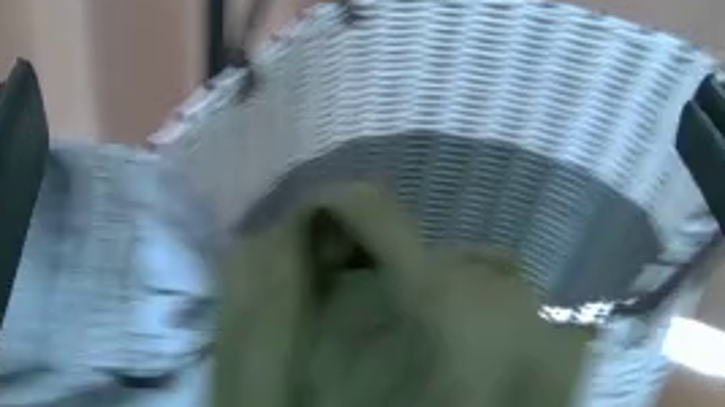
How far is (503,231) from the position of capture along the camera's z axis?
0.853 m

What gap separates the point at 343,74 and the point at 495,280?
329mm

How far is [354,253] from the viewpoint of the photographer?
0.424m

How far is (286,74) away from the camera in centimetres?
63.6

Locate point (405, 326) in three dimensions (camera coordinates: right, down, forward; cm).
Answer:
(1.9, 5.6, 40.9)

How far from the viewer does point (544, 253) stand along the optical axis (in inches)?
33.15

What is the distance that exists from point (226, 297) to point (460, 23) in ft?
1.319

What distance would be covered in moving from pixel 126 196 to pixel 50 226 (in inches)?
1.51

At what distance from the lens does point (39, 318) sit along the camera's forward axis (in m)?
0.392

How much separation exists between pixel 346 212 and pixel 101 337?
0.127m

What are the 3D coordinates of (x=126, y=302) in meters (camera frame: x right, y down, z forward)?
(-0.109, 0.045, 0.403)

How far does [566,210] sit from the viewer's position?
819mm

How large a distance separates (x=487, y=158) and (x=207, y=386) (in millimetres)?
442

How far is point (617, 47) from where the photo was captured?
29.34 inches

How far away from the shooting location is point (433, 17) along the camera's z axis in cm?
72.9

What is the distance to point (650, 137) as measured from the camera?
2.462 ft

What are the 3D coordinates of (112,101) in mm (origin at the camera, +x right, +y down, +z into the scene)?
(-288, -117, 997)

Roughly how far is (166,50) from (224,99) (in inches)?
16.08
